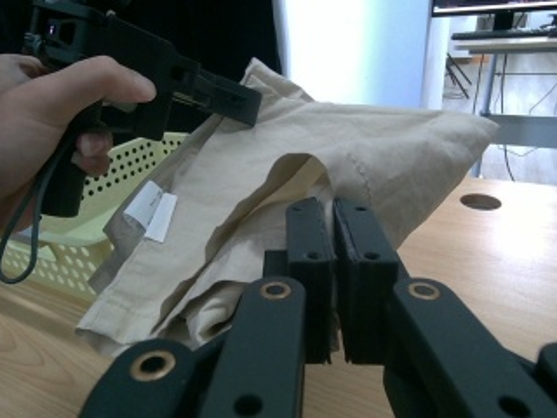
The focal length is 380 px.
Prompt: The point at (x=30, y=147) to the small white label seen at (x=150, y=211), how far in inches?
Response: 2.5 inches

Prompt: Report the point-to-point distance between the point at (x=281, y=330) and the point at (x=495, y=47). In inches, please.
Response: 70.7 inches

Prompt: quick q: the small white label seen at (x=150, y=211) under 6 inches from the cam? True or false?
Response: false

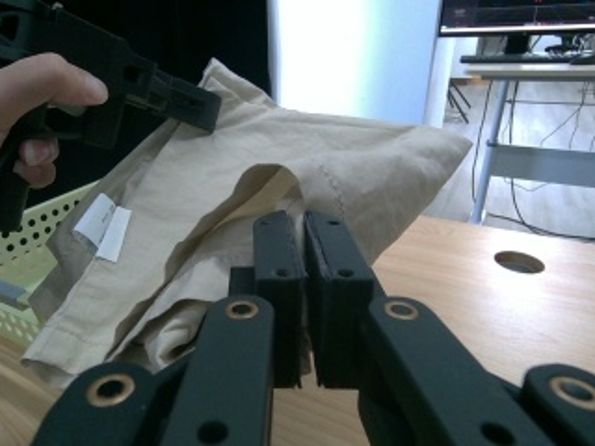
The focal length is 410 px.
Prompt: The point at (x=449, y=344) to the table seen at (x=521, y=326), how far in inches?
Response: 14.8 inches

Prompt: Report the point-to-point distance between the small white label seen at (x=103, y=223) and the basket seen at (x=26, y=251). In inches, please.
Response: 11.4 inches

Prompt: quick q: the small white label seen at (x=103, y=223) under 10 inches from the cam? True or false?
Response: true

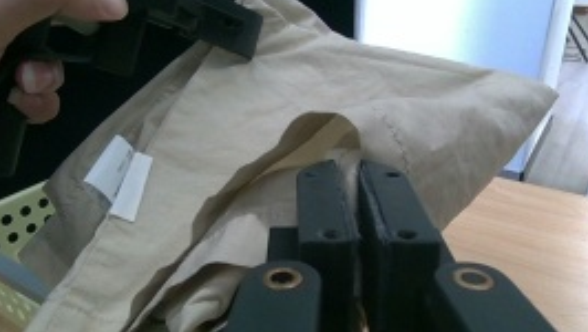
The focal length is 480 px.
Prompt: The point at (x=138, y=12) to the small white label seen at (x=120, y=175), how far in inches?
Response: 2.8 inches

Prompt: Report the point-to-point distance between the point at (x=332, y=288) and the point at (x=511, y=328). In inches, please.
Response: 1.1 inches

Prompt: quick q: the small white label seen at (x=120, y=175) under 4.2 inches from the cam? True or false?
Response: false

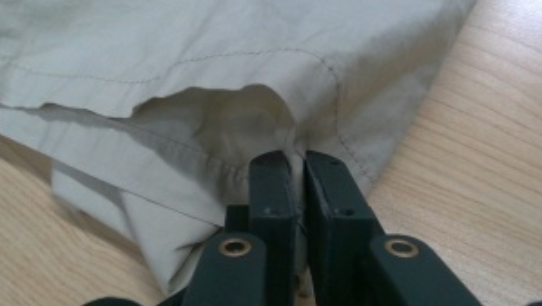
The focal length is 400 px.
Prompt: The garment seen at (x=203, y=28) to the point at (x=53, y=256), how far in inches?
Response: 3.5 inches

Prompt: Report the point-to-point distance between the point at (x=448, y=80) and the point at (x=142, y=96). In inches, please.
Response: 4.5 inches

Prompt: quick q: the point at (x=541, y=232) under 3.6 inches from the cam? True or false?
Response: false

